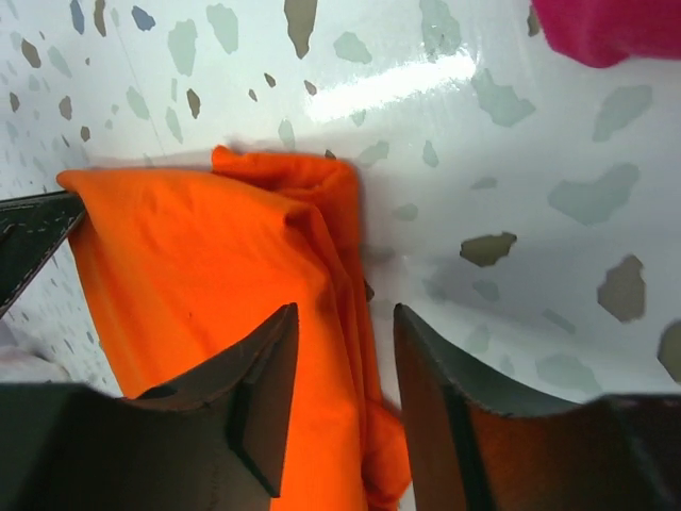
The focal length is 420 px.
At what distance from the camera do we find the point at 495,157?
4.84 inches

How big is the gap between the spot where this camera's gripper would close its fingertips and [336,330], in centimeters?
1.7

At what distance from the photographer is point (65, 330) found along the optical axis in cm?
45.9

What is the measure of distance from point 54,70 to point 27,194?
15.9 cm

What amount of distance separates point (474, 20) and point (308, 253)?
3.48 inches

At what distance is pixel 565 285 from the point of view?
0.127 m

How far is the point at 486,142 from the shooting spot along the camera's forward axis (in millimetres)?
123

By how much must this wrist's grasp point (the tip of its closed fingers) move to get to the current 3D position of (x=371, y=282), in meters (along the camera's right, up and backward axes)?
(0.011, 0.010, -0.022)

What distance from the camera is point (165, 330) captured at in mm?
237

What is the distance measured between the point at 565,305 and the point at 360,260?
0.245ft

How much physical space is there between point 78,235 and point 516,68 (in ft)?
0.860

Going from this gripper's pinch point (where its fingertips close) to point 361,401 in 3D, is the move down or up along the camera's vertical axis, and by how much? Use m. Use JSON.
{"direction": "down", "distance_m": 0.041}

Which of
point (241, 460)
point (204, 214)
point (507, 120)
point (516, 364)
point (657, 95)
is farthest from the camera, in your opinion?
point (204, 214)

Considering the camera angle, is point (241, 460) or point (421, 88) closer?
point (241, 460)

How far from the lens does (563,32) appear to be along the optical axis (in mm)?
90

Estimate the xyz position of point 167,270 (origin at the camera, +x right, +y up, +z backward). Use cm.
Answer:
(-9.0, -0.4, -20.8)

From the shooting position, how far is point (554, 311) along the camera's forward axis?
132mm

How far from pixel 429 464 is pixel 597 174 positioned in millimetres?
86

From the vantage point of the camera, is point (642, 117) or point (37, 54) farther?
point (37, 54)

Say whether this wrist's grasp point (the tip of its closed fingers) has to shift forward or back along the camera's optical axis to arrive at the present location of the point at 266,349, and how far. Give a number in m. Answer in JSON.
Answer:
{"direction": "back", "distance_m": 0.052}

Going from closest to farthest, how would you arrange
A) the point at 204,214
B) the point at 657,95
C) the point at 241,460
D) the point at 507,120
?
the point at 241,460
the point at 657,95
the point at 507,120
the point at 204,214

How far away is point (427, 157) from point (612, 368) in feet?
0.289

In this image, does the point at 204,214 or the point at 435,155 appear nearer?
the point at 435,155

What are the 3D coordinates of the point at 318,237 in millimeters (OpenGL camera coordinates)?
(-11, 9, -151)

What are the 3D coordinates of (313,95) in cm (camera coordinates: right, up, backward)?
(-1.3, 6.0, -15.0)

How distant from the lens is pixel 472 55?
11.5cm

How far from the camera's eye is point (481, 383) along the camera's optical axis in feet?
0.253
